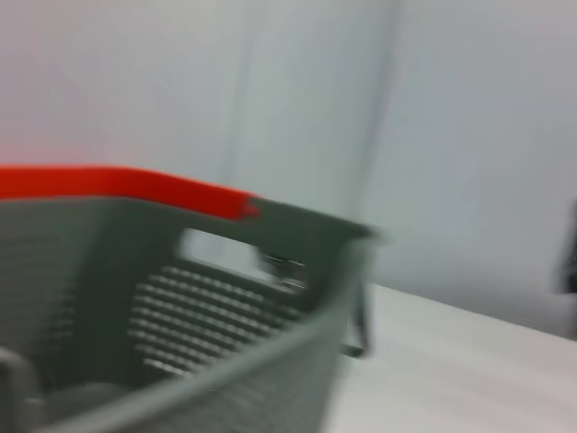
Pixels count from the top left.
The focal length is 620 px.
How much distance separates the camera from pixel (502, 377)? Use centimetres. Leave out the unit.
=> 69.1
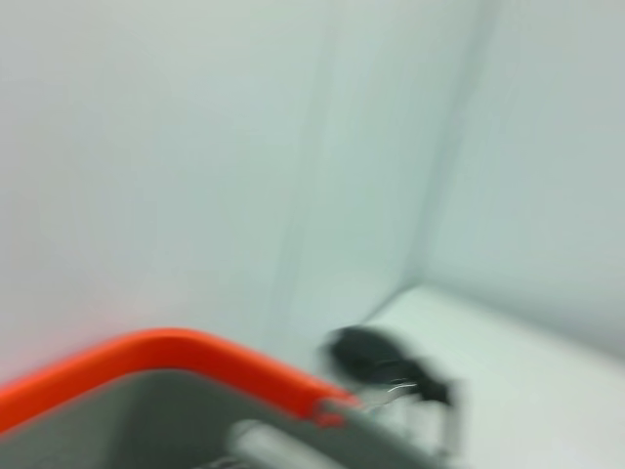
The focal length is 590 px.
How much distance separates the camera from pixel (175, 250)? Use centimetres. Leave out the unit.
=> 38.8
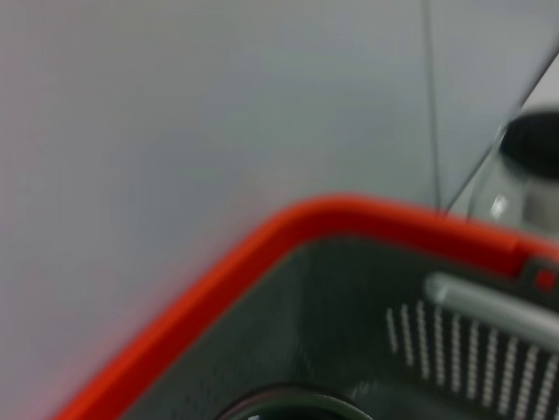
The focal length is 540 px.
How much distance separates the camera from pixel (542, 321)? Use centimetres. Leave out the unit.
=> 26.3
